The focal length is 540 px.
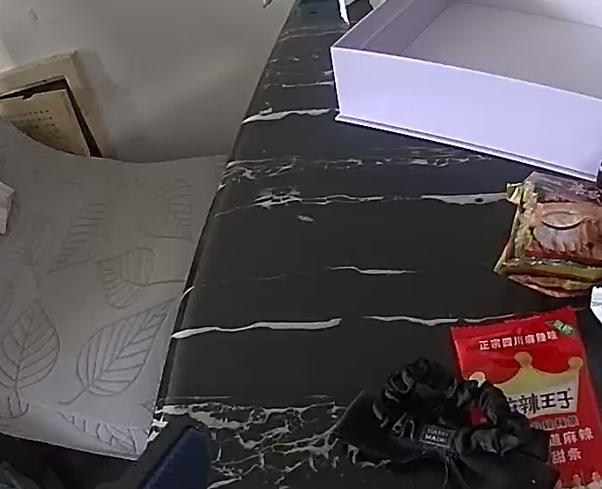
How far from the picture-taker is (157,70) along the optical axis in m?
0.874

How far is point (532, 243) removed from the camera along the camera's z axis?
0.224 m

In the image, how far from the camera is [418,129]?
356mm

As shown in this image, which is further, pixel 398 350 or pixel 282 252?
pixel 282 252

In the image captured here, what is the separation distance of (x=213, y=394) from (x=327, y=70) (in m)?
0.292

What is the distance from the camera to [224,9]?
775 millimetres

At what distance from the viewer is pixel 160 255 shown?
75.5 centimetres

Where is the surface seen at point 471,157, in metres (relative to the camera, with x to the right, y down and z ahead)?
(0.109, -0.057, 0.336)

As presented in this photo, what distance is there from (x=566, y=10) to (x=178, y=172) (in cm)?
63.7

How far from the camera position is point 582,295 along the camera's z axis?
25.1cm

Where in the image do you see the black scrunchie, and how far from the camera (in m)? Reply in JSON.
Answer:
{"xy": [456, 427], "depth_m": 0.204}

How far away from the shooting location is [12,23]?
0.825 meters

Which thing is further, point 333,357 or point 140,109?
point 140,109

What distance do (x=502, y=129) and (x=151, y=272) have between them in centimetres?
54.9

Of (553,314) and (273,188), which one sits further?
(273,188)

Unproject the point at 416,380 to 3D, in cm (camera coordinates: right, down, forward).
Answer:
(4.7, 5.7, 21.7)

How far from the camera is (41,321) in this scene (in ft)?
2.307

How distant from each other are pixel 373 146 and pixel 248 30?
20.79 inches
